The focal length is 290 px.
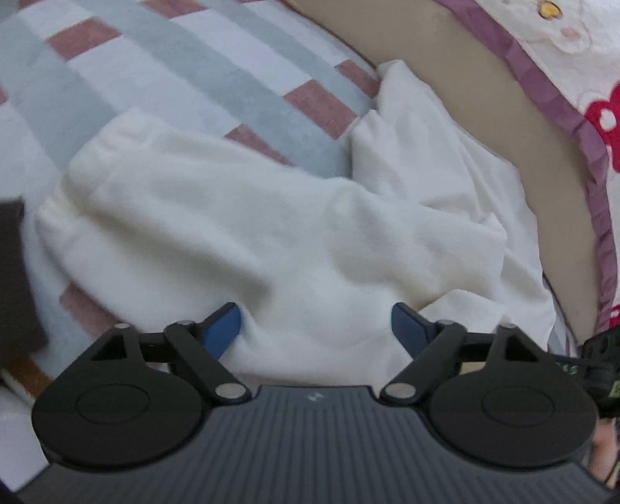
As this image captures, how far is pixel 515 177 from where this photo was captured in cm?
38.1

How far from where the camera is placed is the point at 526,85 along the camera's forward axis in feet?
0.925

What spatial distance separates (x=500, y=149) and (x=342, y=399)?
47.0 centimetres

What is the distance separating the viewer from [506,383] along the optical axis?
0.058 meters

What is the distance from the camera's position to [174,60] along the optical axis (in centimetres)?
21.0

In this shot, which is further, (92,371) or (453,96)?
(453,96)

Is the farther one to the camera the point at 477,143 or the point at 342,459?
the point at 477,143

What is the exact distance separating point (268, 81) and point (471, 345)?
0.304 m

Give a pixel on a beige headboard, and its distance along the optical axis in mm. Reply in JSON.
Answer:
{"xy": [484, 97], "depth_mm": 332}

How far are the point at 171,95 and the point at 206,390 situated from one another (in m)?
0.229

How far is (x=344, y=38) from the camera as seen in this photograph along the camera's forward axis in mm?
372

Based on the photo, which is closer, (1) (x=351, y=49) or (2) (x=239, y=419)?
(2) (x=239, y=419)

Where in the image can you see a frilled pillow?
(573, 50)

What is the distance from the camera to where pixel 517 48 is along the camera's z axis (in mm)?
253

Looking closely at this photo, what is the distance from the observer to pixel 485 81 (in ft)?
1.031

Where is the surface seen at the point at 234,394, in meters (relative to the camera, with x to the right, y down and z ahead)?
(-0.019, 0.033, 0.062)

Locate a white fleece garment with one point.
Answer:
(271, 232)

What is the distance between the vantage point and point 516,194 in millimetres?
393

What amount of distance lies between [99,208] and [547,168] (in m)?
0.555

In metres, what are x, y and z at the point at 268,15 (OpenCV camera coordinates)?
(-0.073, -0.387, 0.343)
